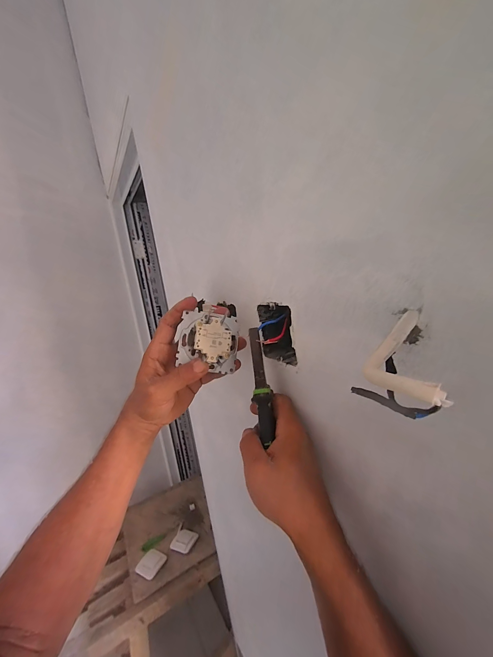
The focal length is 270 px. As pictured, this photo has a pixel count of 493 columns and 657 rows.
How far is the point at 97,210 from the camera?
1.188m

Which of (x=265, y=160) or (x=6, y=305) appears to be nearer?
(x=265, y=160)

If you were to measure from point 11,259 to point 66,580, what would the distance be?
121.4 centimetres

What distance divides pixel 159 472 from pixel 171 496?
409mm

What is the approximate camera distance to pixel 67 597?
10.45 inches

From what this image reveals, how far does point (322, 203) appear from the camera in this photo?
0.227m

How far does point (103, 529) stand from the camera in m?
0.290

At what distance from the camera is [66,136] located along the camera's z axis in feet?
3.523

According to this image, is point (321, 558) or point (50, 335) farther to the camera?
point (50, 335)

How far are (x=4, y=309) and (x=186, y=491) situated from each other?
1.068m

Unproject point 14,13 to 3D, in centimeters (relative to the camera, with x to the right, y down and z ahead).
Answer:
(-78.8, -107.1, 92.3)

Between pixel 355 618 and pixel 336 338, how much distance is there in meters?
0.213

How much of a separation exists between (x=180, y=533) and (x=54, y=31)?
73.30 inches

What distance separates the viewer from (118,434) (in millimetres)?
307

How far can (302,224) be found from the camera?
9.60 inches

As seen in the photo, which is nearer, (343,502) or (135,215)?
(343,502)

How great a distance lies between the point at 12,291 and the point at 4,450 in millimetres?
677

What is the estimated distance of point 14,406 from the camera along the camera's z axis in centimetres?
114.9

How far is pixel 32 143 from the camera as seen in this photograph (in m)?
1.029

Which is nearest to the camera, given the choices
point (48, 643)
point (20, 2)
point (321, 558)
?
point (321, 558)

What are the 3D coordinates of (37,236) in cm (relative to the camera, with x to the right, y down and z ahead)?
(-84.6, -37.2, 109.9)

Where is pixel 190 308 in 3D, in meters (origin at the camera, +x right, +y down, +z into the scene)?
(-0.066, -0.024, 0.322)

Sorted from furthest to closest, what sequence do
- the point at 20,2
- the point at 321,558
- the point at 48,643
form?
the point at 20,2 → the point at 48,643 → the point at 321,558
